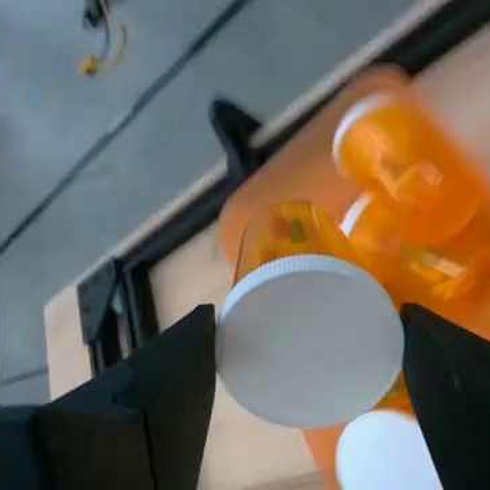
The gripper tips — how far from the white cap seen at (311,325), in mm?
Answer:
6 millimeters.
